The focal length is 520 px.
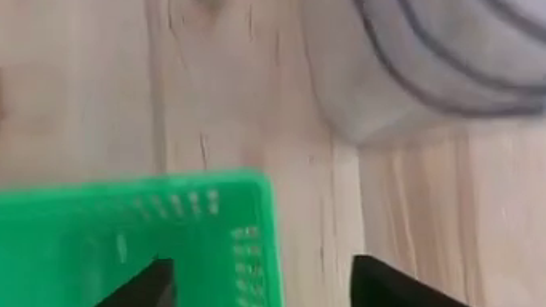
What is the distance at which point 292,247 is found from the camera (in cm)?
23.8

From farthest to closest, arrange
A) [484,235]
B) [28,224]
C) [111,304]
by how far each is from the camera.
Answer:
[484,235]
[28,224]
[111,304]

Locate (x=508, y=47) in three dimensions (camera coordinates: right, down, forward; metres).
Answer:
(0.112, -0.051, 0.267)

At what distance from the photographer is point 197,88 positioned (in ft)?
0.808

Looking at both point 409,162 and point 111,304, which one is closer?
point 111,304

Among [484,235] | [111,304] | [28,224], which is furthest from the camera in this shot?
[484,235]

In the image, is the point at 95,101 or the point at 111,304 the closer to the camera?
the point at 111,304

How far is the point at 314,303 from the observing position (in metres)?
0.235

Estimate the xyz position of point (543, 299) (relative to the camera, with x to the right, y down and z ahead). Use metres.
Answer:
(0.124, 0.068, 0.247)

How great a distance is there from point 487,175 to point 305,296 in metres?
0.103

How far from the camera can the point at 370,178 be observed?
248 mm

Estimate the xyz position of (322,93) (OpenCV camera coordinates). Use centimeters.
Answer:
(2.3, -2.8, 25.2)

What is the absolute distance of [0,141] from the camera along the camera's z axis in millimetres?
232

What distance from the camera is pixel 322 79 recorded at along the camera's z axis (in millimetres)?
254

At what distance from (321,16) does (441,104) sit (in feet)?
0.233

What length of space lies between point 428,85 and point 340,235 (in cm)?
8.4

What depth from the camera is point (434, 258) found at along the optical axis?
0.245 m

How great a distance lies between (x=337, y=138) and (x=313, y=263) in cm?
5.9

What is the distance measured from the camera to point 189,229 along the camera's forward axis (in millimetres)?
233

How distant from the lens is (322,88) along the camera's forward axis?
25.3cm

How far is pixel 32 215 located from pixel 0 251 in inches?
1.16
